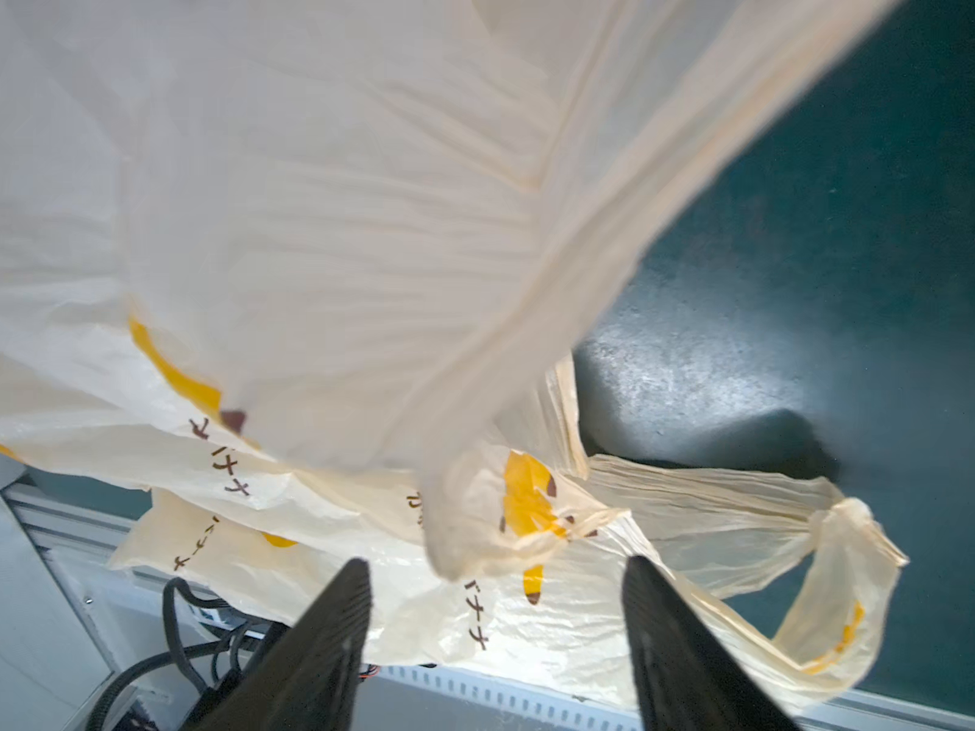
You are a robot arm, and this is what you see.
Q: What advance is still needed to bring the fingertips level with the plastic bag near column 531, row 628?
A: 53mm.
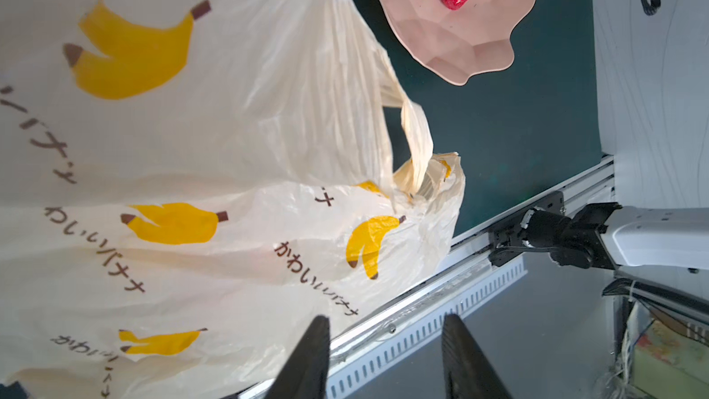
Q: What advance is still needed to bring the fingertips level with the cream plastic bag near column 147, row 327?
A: 76mm.
